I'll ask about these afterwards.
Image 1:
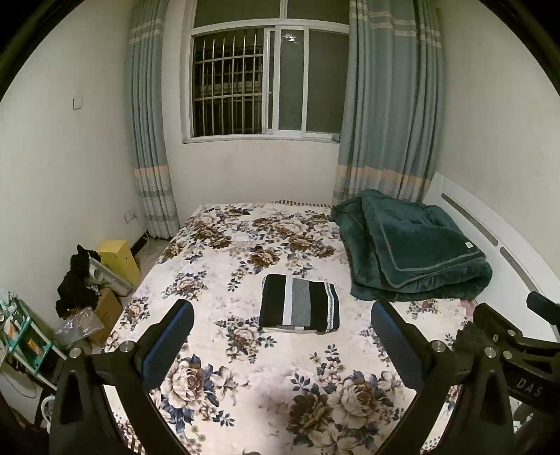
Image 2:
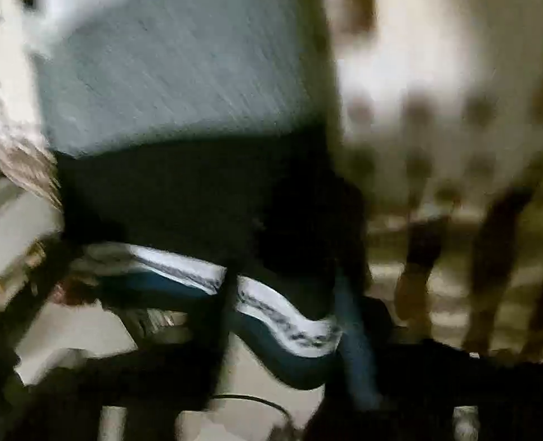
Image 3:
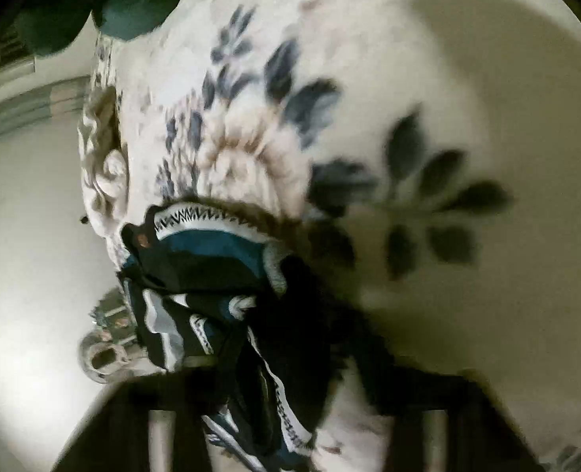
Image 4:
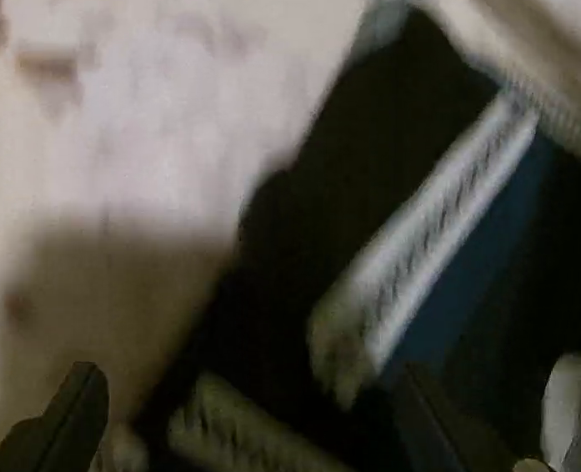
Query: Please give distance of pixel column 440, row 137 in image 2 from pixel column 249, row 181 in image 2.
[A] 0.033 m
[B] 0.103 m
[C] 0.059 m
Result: C
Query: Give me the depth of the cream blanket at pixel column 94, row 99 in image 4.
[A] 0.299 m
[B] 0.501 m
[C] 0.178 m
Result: C
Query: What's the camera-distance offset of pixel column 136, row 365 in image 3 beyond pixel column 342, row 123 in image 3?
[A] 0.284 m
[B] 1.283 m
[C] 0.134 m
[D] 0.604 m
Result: B
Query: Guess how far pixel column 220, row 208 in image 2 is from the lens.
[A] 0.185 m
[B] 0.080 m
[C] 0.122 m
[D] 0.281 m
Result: C
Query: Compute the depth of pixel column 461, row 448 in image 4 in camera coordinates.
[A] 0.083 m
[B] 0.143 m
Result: A
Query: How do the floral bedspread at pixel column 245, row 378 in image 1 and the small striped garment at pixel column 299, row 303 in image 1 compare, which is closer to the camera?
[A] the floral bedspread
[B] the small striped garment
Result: A
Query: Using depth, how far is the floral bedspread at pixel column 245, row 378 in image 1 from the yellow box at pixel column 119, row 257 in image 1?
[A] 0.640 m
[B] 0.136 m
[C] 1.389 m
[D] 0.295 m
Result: C
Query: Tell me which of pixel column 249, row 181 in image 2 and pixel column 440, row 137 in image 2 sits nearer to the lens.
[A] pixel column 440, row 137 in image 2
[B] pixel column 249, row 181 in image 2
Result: A
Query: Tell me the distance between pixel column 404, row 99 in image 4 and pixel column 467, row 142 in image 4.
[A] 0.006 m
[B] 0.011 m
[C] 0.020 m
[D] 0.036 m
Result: D
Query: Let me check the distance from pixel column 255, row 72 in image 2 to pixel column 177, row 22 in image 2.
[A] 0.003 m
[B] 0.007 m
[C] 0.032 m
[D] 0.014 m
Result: C
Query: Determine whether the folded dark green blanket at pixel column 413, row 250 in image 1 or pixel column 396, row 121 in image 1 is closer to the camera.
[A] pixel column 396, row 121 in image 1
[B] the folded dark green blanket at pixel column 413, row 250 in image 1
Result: B
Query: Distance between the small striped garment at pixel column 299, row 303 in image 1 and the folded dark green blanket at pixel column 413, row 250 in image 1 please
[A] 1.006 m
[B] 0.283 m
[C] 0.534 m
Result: C
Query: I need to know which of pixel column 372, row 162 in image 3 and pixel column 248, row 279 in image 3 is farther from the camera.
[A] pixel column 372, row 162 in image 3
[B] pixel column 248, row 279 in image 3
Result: B
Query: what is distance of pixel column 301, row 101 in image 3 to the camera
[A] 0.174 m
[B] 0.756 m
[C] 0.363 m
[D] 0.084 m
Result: D
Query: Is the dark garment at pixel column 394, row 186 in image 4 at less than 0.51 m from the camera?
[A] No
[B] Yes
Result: B
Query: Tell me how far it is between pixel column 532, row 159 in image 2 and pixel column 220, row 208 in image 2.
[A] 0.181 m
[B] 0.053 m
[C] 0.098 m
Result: C
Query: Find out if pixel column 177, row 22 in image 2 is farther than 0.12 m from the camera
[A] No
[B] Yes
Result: A
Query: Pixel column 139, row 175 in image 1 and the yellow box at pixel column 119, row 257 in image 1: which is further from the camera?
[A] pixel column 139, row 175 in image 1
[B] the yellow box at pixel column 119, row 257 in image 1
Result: A
